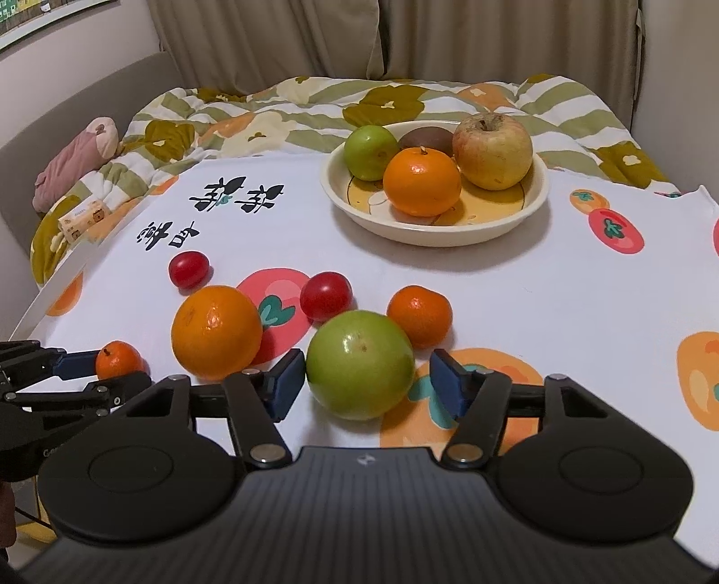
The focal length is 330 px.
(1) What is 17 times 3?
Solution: 17 times 3 is 51.
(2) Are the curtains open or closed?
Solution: They are closed.
(3) Figure out whether the cream bowl at (432,234) or the spot at (83,220) is nearer the camera.
Solution: the cream bowl
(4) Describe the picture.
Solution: A black gripper is around a round green fruit on a white printed cloth, with other fruits nearby and a bed and curtains behind.
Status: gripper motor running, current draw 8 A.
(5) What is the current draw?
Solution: The current draw is 8 A.
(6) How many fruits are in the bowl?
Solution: There are four fruits in the bowl.
